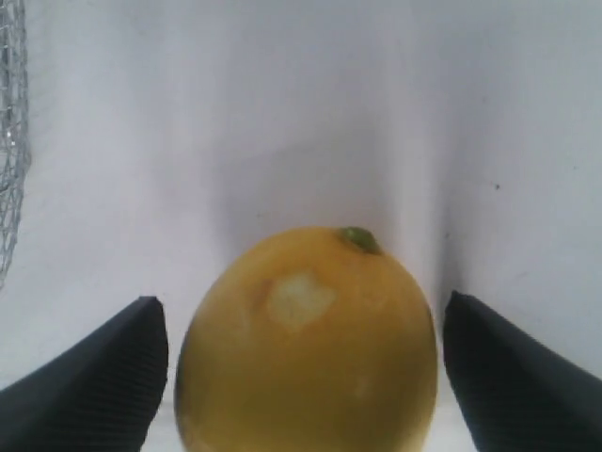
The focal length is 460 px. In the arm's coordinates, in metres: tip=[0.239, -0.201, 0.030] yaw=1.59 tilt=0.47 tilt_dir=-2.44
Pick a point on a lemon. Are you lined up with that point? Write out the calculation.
Lemon: at (306, 348)
Going straight down, the gripper lands at: (306, 328)
Offset right in the picture: about 0.010 m
Offset up in the picture: about 0.006 m, ignoring height (the point only appears below the landing spot because of the viewpoint)
Picture right, in the arm's axes = (cos(yaw), sin(yaw)) = (cos(1.59), sin(1.59)) = (-0.019, 1.000)
Picture up, in the arm's axes = (-sin(yaw), cos(yaw)) = (-1.000, -0.019)
Move = offset right * picture right + offset up * picture up = 0.010 * (-0.019, 1.000) + 0.006 * (-1.000, -0.019) = (-0.006, 0.010) m
Target = tip + move = (0.239, -0.201) + (-0.006, 0.010) = (0.233, -0.191) m
Length of the move = sqrt((-0.006)^2 + 0.010^2) = 0.012 m
Lined up (within 0.02 m)? 0.012 < 0.02, so yes
